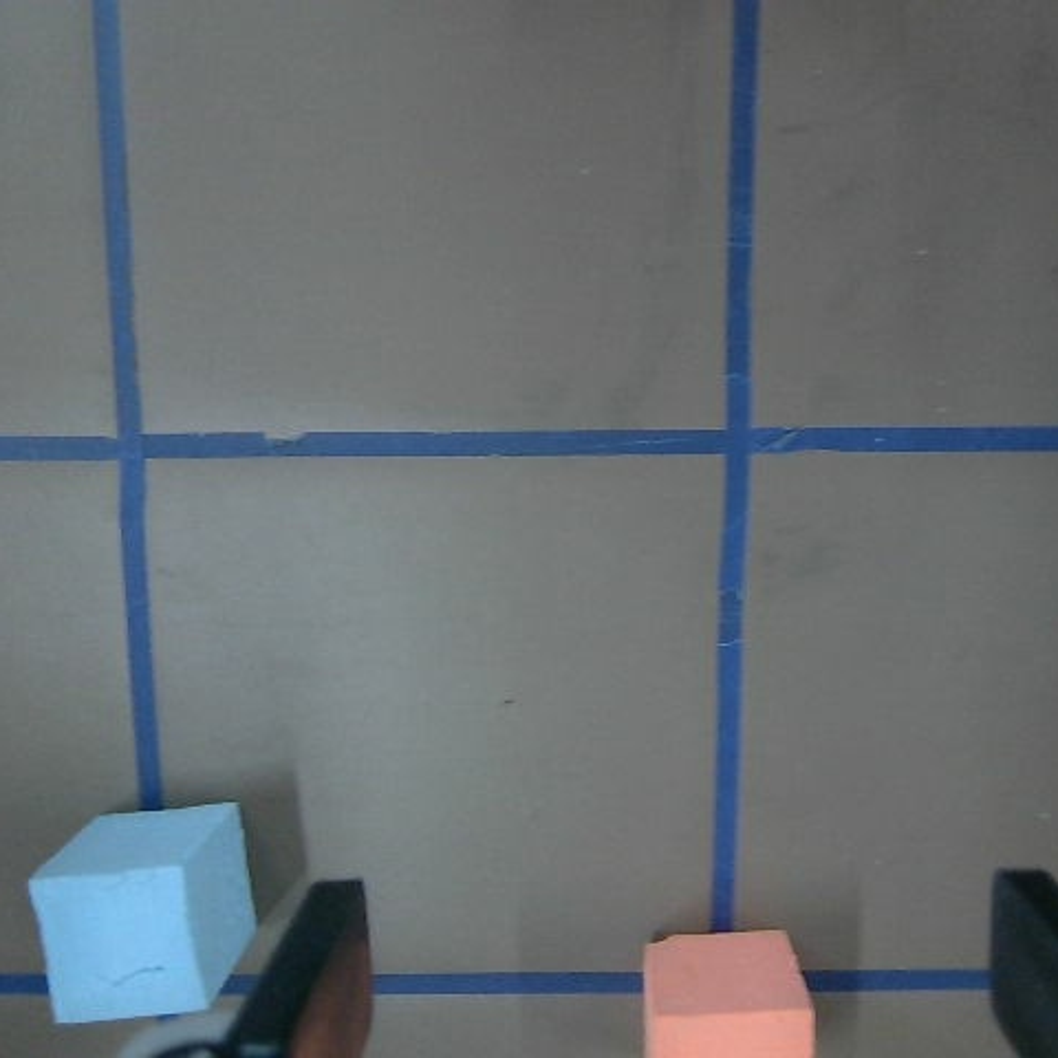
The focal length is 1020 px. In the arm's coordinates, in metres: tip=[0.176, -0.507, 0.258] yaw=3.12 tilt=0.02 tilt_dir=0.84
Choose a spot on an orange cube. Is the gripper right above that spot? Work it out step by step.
Orange cube: pixel (721, 992)
Where the gripper would land: (637, 600)
Error right in the picture ≈ 0.031 m
Error up in the picture ≈ -0.153 m
Picture right, in the arm's axes = (cos(yaw), sin(yaw)) = (cos(3.12), sin(3.12)) = (-1.000, 0.022)
Picture up, in the arm's axes = (-sin(yaw), cos(yaw)) = (-0.022, -1.000)
Move = error right × picture right + error up × picture up = 0.031 × (-1.000, 0.022) + (-0.153) × (-0.022, -1.000) = (-0.028, 0.154) m
Target = tip + move = (0.176, -0.507) + (-0.028, 0.154) = (0.148, -0.353) m
Distance to move = √((-0.028)² + 0.154²) = 0.157 m
Lined up (within 0.02 m)? 0.157 ≥ 0.02, so no
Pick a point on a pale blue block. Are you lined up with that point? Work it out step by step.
Pale blue block: pixel (144, 913)
Where the gripper would land: (637, 600)
Error right in the picture ≈ -0.187 m
Error up in the picture ≈ -0.107 m
Picture right, in the arm's axes = (cos(yaw), sin(yaw)) = (cos(3.12), sin(3.12)) = (-1.000, 0.022)
Picture up, in the arm's axes = (-sin(yaw), cos(yaw)) = (-0.022, -1.000)
Move = error right × picture right + error up × picture up = -0.187 × (-1.000, 0.022) + (-0.107) × (-0.022, -1.000) = (0.189, 0.103) m
Target = tip + move = (0.176, -0.507) + (0.189, 0.103) = (0.365, -0.404) m
Distance to move = √(0.189² + 0.103²) = 0.215 m
Lined up (within 0.02 m)? 0.215 ≥ 0.02, so no
